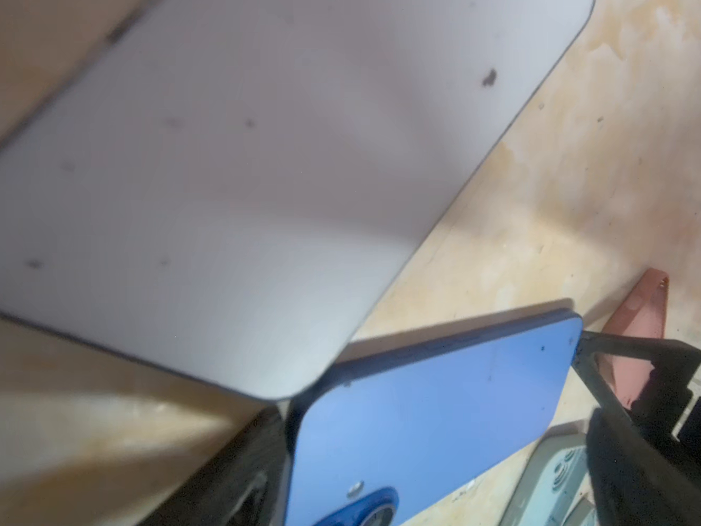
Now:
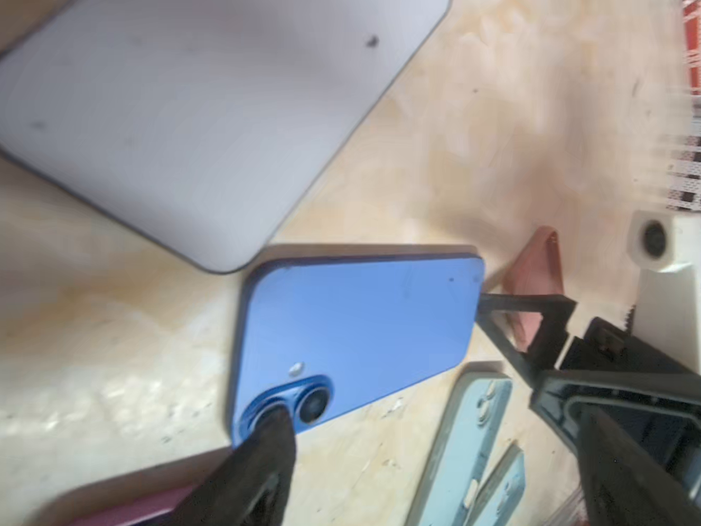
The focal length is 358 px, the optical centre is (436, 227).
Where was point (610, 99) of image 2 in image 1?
out of view
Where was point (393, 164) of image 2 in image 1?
[493, 225]
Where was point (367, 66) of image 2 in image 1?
[480, 113]
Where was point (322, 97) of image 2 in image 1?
[418, 160]
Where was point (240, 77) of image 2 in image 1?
[314, 152]
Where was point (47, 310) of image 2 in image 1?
[67, 470]
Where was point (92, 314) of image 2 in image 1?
[124, 463]
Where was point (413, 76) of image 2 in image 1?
[530, 112]
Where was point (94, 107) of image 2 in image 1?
[111, 227]
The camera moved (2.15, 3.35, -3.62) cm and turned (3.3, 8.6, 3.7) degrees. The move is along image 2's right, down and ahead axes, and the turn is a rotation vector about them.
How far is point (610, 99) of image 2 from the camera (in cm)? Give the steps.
Match in image 1: out of view, so can't triangulate
Depth by eye ~ 35.0 cm
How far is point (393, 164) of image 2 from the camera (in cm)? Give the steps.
Match in image 1: (493, 225)
Lens distortion: small
Corrected for the turn = (493, 225) rotated by (-3.3, -8.6, -3.7) degrees = (439, 244)
Shift in y = 244 - 164 = 80 px
Pixels from centre = 244 - 227 = 17 px
Depth = (focal length * move down - pixels from centre * move ahead) / shift = (358 * 3.35 - 17 * (-3.62)) / 80 = (1199.3 - (-61.54)) / 80 = 1260.84 / 80 = 15.8 cm
